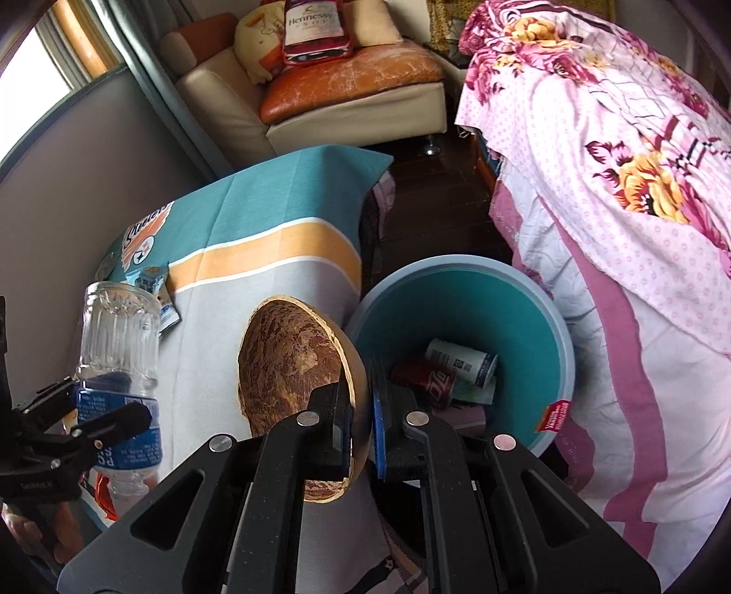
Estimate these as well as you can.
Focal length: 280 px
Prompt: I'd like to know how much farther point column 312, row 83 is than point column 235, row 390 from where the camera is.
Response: The extra depth of point column 312, row 83 over point column 235, row 390 is 52.3 cm.

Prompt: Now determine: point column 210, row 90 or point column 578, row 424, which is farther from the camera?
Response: Between point column 210, row 90 and point column 578, row 424, the more distant from the lens is point column 210, row 90.

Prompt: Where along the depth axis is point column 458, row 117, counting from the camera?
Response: Point column 458, row 117 sits 48.4 cm from the camera.

